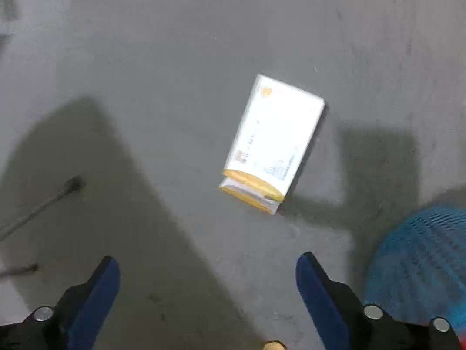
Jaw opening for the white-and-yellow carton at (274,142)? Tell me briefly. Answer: Something like 81 mm.
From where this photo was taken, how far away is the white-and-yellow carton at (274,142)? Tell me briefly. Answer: Somewhere near 276 mm.
